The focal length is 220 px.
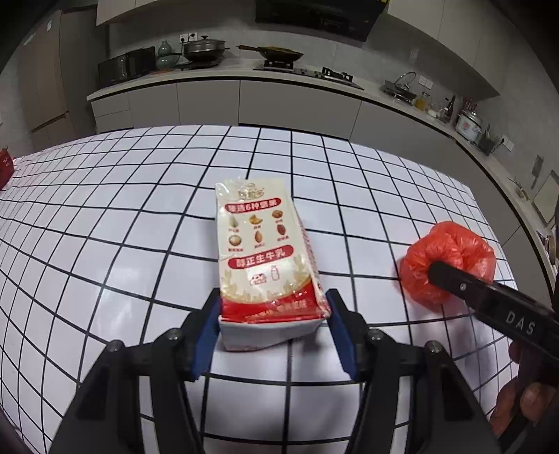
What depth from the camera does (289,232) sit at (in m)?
0.13

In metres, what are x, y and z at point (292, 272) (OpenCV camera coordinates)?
(0.011, 0.018, 0.112)

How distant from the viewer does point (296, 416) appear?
3.58 inches

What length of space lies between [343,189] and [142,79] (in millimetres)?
1712

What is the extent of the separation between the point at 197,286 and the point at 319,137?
275mm

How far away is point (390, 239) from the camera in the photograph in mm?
182

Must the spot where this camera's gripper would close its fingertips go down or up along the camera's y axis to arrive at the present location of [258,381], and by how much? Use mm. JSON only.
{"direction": "down", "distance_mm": 47}

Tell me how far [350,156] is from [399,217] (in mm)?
115

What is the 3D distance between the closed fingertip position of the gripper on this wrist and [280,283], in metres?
0.03

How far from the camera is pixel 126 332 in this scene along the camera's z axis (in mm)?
107

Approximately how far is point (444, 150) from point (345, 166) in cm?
172.1

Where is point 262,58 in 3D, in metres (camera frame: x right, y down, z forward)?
(-0.085, -1.516, 1.331)

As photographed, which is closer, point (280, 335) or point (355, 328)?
point (355, 328)

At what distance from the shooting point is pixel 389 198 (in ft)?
0.73

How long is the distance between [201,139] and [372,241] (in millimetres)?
248

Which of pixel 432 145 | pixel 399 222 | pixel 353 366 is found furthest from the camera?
pixel 432 145

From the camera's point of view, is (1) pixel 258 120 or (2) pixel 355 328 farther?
(1) pixel 258 120

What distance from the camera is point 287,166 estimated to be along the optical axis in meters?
0.23

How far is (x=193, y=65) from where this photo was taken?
1082 mm

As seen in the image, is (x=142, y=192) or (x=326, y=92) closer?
(x=142, y=192)

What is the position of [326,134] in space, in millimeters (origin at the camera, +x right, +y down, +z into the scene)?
(371, -715, 1326)

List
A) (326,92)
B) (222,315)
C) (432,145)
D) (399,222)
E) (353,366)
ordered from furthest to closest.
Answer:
(432,145) > (326,92) > (399,222) > (222,315) > (353,366)

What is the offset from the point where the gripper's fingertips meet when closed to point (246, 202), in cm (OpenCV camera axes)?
(-1.7, -5.8, 0.8)

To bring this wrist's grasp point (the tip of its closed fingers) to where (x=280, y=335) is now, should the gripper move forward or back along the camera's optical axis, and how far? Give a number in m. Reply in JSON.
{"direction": "back", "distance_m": 0.025}

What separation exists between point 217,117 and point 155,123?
1.634 feet

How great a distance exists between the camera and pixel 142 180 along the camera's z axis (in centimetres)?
20.0

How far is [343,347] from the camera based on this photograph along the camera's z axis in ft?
0.26
